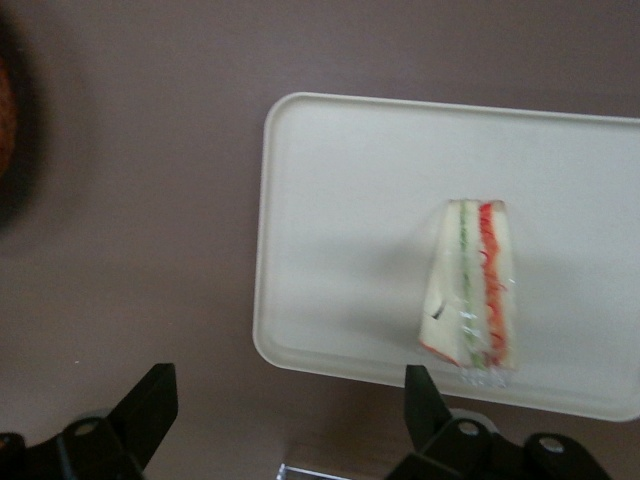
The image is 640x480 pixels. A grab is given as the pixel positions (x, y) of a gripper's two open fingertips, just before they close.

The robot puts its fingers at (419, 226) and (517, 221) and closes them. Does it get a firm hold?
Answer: No

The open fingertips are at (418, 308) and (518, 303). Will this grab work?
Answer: Yes

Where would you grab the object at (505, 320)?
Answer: [[416, 305], [521, 303]]

